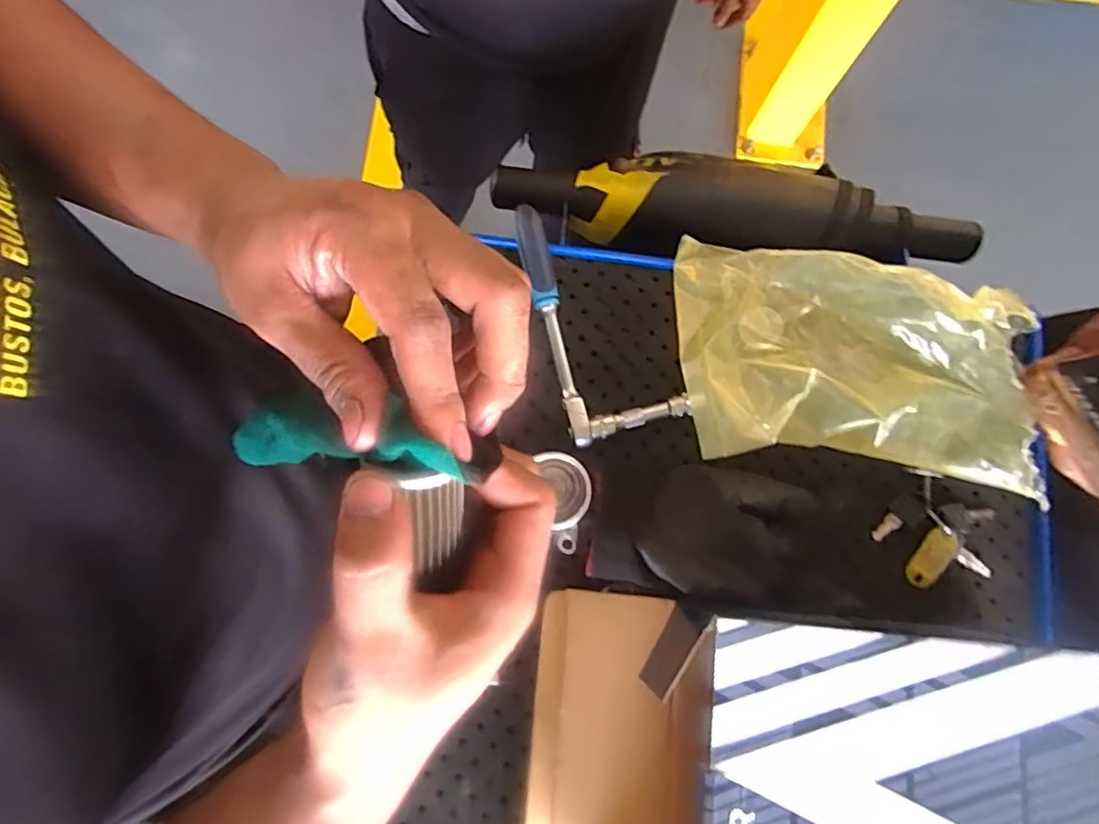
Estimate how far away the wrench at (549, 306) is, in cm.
46.8
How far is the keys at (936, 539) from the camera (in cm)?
44.2
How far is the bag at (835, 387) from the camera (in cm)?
43.3
